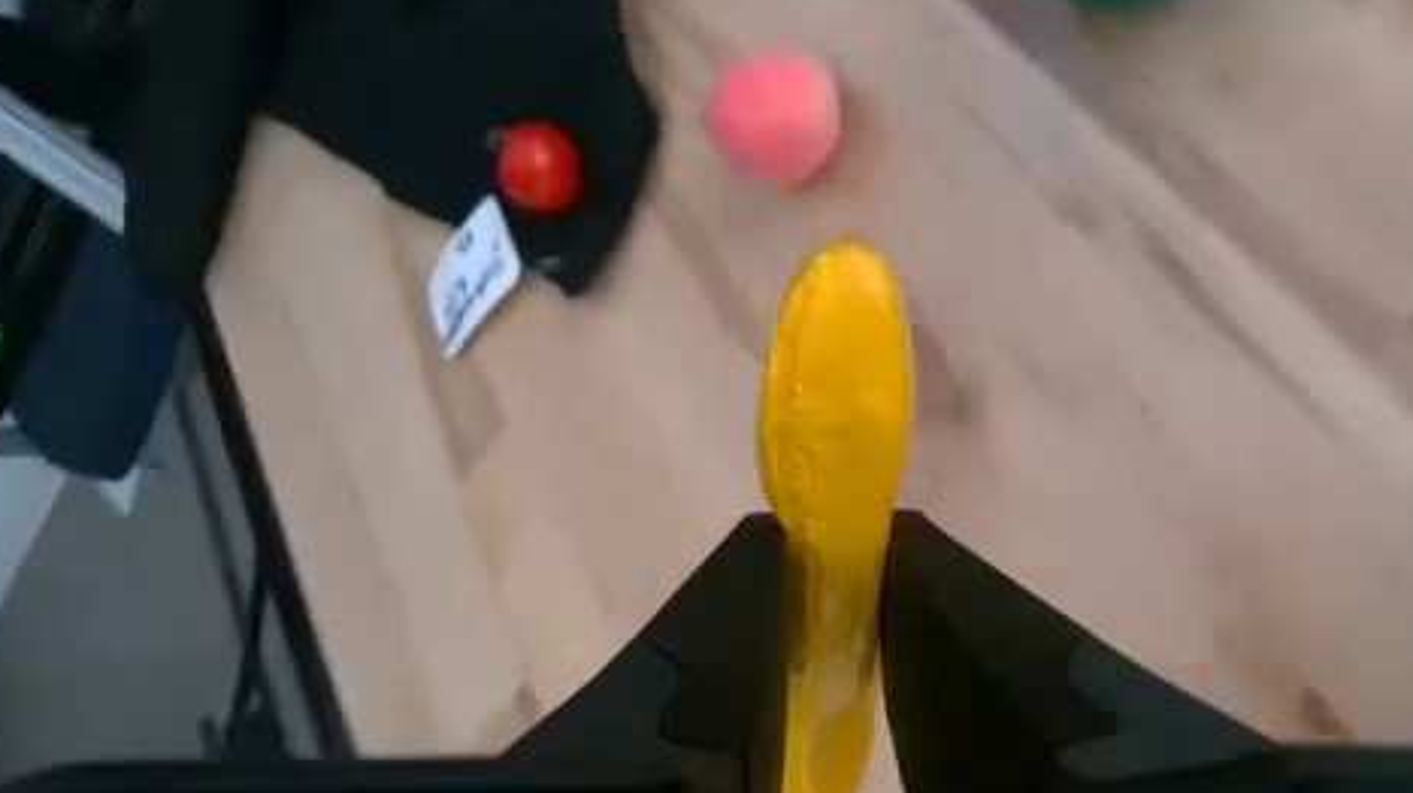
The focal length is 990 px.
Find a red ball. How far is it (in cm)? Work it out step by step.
Position in the image: (537, 152)
Opposite edges: (540, 125), (540, 210)
Apparent size = 210 - 125 = 85 px
Actual size ≈ 2.5 cm
Distance = focal length × actual size / apparent size = 990 × 2.5 / 85 = 29.1 cm
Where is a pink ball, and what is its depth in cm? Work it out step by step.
Position in the image: (773, 116)
Opposite edges: (706, 121), (839, 121)
Apparent size = 839 - 706 = 133 px
Actual size ≈ 3.2 cm
Distance = focal length × actual size / apparent size = 990 × 3.2 / 133 = 23.8 cm
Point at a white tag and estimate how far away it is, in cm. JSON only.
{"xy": [476, 273], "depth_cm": 33.2}
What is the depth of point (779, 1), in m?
0.268
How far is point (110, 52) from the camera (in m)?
0.503
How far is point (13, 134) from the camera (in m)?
0.473
